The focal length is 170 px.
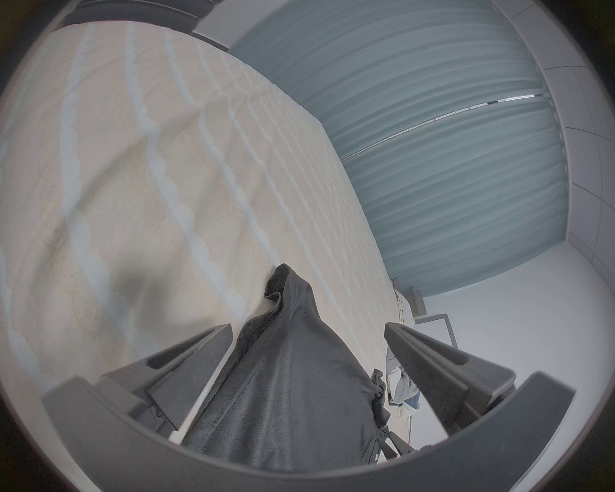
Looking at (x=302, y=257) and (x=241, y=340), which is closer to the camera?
(x=241, y=340)

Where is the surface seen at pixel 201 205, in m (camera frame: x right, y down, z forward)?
(-0.094, -0.035, 0.131)

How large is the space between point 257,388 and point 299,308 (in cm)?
9.6

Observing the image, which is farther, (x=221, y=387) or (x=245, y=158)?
(x=245, y=158)

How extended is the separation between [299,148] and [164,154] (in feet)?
1.21

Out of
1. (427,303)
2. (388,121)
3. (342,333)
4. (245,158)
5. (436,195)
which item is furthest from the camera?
(427,303)

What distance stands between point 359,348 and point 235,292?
0.33 metres

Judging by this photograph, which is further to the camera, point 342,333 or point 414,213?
point 414,213

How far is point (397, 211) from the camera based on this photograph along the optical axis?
1299 mm

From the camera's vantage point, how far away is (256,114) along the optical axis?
0.26 meters

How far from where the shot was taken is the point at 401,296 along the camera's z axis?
1340 millimetres

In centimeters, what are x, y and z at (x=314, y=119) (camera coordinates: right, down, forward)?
(4.3, -73.5, 83.1)

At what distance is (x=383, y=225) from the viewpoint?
139.1cm

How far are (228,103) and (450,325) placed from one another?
6.516 feet

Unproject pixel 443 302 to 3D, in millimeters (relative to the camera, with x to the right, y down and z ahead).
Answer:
(1465, 607, 1413)

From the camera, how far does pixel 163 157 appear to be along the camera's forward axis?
104 millimetres

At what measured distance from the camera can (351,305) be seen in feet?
1.19

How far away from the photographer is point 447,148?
3.015 feet

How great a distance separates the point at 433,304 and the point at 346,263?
174.6cm

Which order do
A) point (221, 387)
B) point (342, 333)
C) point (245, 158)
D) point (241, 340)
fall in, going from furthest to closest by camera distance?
point (342, 333) → point (245, 158) → point (241, 340) → point (221, 387)

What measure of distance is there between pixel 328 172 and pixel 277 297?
53.3 cm

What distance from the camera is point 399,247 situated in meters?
1.44

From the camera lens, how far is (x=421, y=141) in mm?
972
